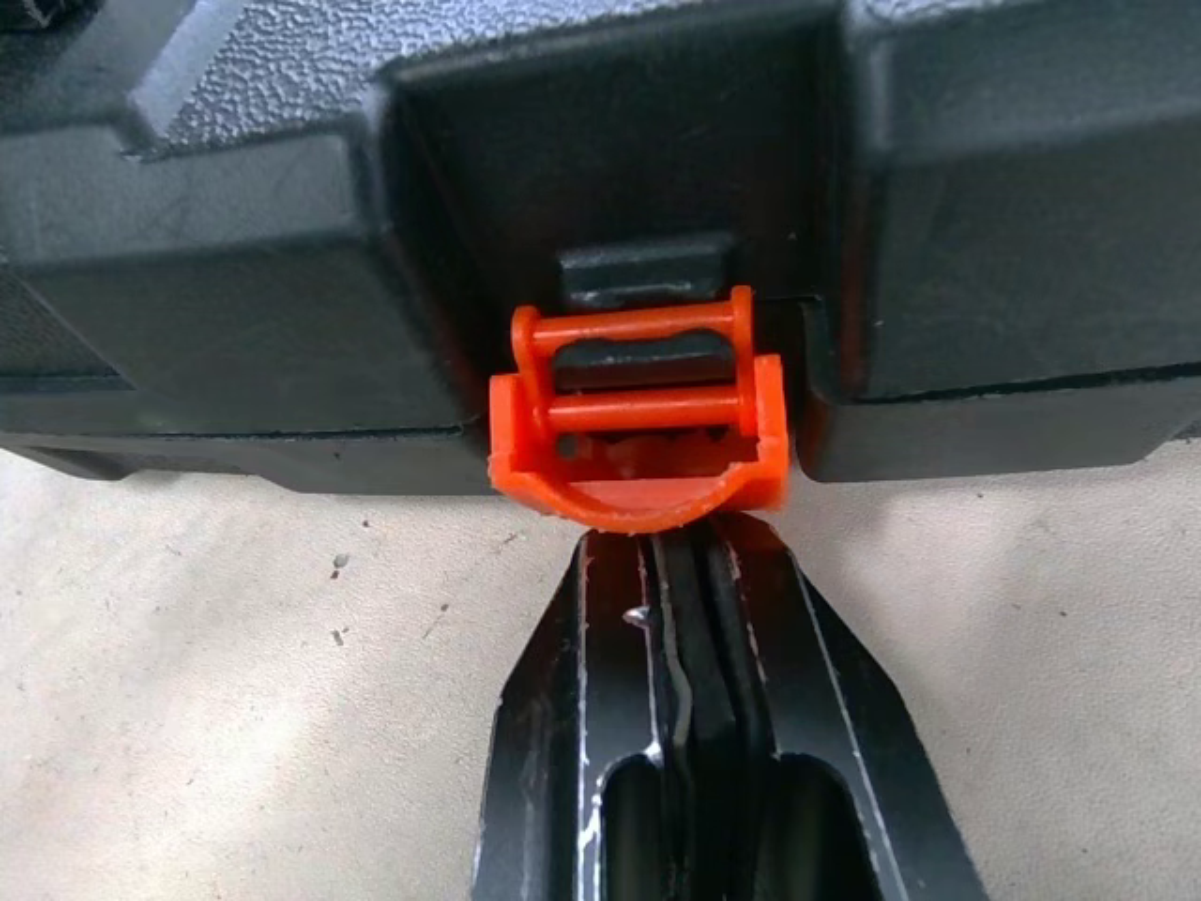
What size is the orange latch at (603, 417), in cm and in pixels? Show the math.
Physical span ≈ 2.6 cm
Edge pixels: (492, 427), (783, 402)
Span in pixels = sqrt((783 - 492)^2 + (427 - 402)^2) = 292 px
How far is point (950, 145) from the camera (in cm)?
4.9
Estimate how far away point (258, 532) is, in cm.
12.2
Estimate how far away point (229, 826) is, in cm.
10.1
